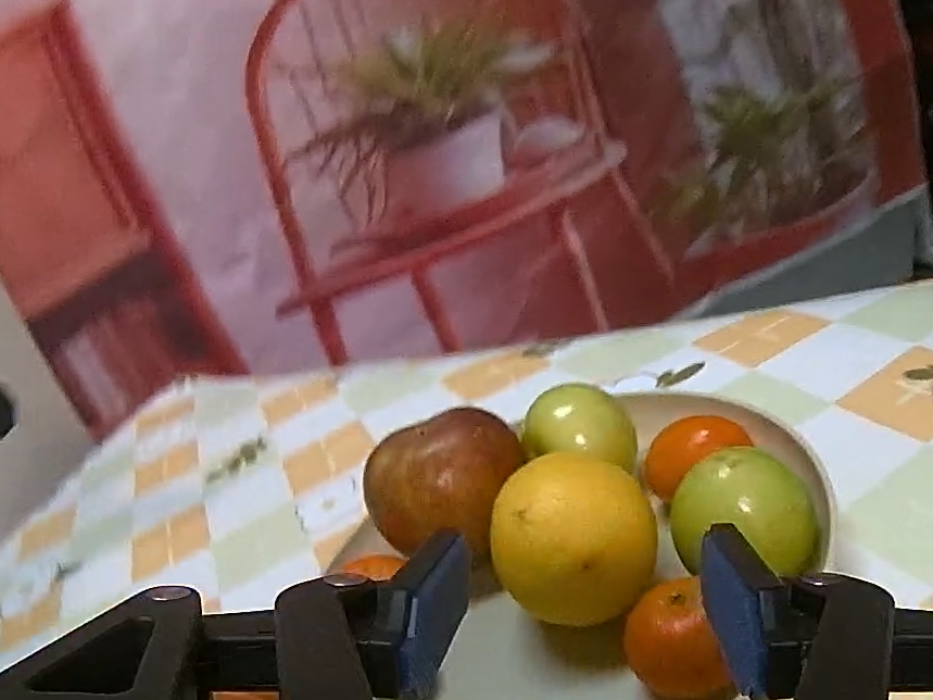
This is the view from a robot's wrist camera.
Which is the more faraway one, the apple @ x=438, y=473 or the green fruit @ x=740, y=487? Reply in plain English.
=> Comparing the green fruit @ x=740, y=487 and the apple @ x=438, y=473, the more distant object is the apple.
How wide is the yellow fruit @ x=570, y=522 from the gripper's point of view? Reply in plain English.
=> The width across the yellow fruit @ x=570, y=522 works out to 5.2 cm.
